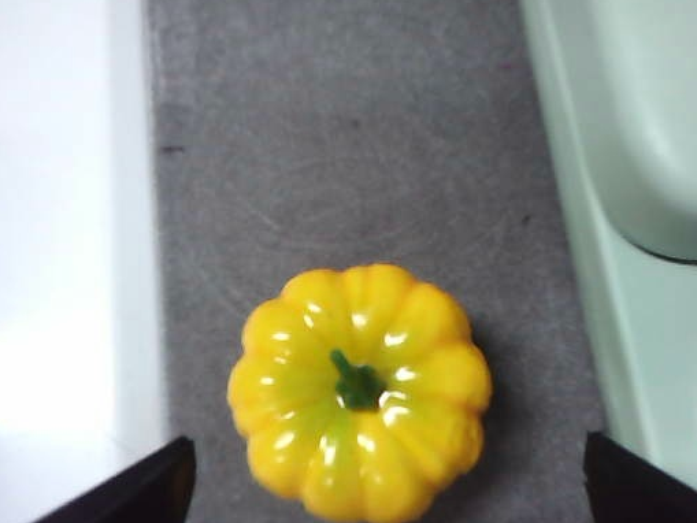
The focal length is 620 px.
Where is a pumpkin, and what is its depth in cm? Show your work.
Position in the image: (359, 393)
Endpoints: (343, 520), (375, 265)
Apparent size = sqrt((375 - 343)**2 + (520 - 265)**2) = 257 px
True size ~ 7.5 cm
Distance from the camera = focal length * true size / apparent size = 620 * 7.5 / 257 = 18.1 cm
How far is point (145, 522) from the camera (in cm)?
10.1
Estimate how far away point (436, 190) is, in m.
0.243
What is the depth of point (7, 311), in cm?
22.8
